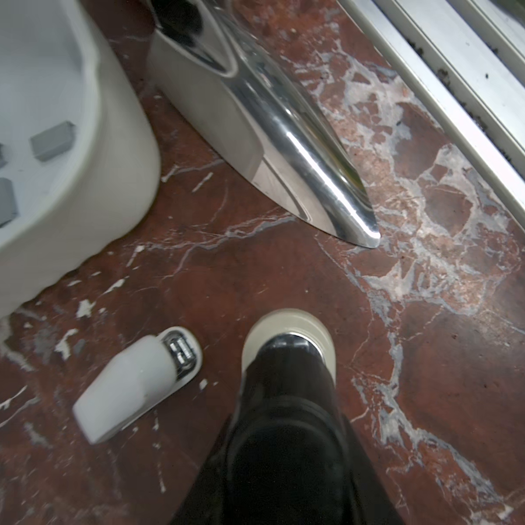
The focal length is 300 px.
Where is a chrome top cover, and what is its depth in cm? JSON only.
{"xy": [279, 136], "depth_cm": 15.7}
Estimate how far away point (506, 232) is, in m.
0.15
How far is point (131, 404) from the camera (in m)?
0.13
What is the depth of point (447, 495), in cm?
14.0
